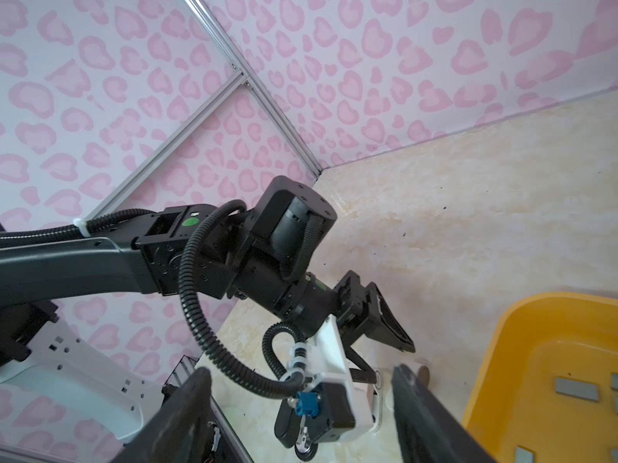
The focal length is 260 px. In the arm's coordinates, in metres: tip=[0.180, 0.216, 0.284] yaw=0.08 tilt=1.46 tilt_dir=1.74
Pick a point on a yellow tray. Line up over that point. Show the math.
Yellow tray: at (578, 336)
Going straight down, the gripper lands: below the image
Gap right in the image ≈ 0.134 m
Gap up in the image ≈ 0.102 m
Image right, in the arm's axes = (cos(yaw), sin(yaw)) = (cos(0.08), sin(0.08)) = (0.997, 0.080)
Image up, in the arm's axes = (-sin(yaw), cos(yaw)) = (-0.080, 0.997)
Move = gap right · image right + gap up · image up = 0.134 · (0.997, 0.080) + 0.102 · (-0.080, 0.997) = (0.125, 0.112) m
Goal = tip + move = (0.180, 0.216) + (0.125, 0.112) = (0.305, 0.328) m
Length of the move = √(0.125² + 0.112²) = 0.168 m
Already lined up (within 0.02 m)? 0.168 ≥ 0.02, so no
